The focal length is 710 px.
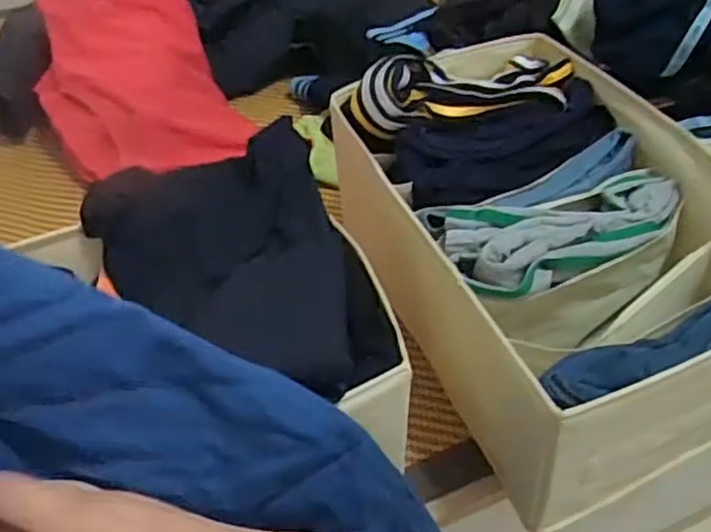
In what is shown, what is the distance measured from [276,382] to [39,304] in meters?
0.149

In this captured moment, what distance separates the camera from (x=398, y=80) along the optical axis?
673 millimetres

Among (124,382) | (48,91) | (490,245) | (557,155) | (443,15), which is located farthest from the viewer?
(443,15)

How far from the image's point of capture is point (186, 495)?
40.7cm

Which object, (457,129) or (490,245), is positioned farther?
(457,129)

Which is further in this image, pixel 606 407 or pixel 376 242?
pixel 376 242

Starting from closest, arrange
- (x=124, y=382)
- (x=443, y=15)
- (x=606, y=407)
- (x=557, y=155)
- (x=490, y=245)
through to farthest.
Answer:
(x=124, y=382) → (x=606, y=407) → (x=490, y=245) → (x=557, y=155) → (x=443, y=15)

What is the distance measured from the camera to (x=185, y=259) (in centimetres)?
51.2

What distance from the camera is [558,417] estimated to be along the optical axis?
0.440 meters

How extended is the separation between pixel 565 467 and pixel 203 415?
10.02 inches

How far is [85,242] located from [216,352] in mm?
232

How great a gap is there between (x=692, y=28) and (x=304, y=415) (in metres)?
0.575

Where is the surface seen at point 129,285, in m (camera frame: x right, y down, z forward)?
(-0.165, 0.015, 0.528)

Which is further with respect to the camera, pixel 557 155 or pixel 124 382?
pixel 557 155

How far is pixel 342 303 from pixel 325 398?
0.248ft

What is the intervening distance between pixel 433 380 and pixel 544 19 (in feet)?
1.689

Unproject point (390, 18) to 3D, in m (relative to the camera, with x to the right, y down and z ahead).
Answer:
(0.055, -0.372, 1.096)

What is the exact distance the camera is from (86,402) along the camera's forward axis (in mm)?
332

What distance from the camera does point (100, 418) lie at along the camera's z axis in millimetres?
343

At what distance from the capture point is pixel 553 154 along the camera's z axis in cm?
67.5

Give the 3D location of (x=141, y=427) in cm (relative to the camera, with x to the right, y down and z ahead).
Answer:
(-10.9, 8.3, 36.4)

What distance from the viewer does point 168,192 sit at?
54.7 centimetres

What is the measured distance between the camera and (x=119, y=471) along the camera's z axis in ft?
1.233
